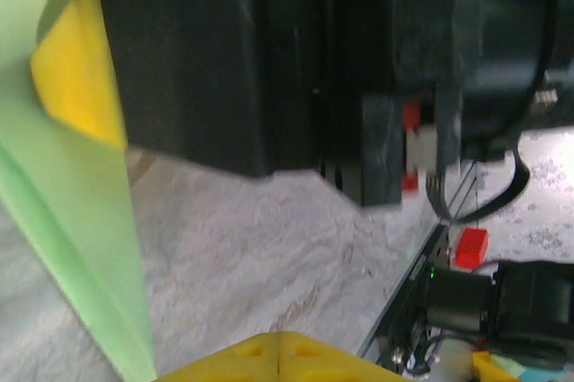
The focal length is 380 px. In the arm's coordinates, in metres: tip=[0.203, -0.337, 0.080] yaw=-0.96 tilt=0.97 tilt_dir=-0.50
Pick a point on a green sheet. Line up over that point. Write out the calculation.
Green sheet: pixel (60, 181)
Where the gripper would land: (124, 301)
Error right in the image: about -0.020 m
Error up in the image: about 0.042 m
Image right, in the arm's axes = (cos(yaw), sin(yaw)) = (cos(-0.96), sin(-0.96)) = (0.574, -0.819)
Image up, in the arm's axes = (-sin(yaw), cos(yaw)) = (0.819, 0.574)
Move = error right * image right + error up * image up = -0.020 * (0.574, -0.819) + 0.042 * (0.819, 0.574) = (0.023, 0.040) m
Target = tip + move = (0.203, -0.337) + (0.023, 0.040) = (0.226, -0.297) m
Distance to move = sqrt(0.023^2 + 0.040^2) = 0.046 m
Lined up before the move (within 0.02 m)? 0.046 >= 0.02, so no
